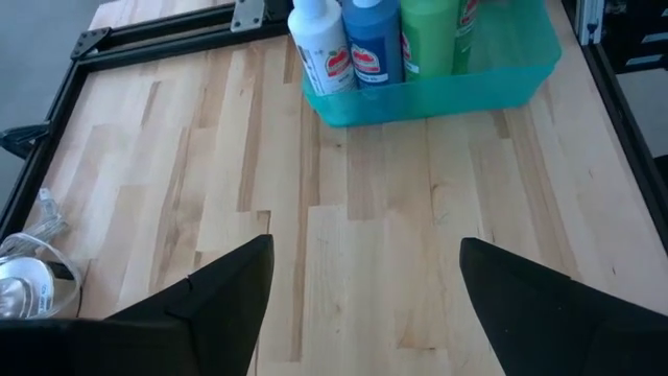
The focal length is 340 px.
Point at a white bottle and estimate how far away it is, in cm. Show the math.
Pixel: (317, 47)
Opposite edges: (299, 50), (346, 40)
Span in pixels = √((346 - 299)² + (50 - 40)²) = 48 px
Physical span ≈ 4.4 cm
Depth = focal length · physical span / span in pixels = 340 · 4.4 / 48 = 31.2 cm
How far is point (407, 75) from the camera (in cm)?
34.4
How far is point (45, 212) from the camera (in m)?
0.432
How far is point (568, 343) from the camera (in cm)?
6.4
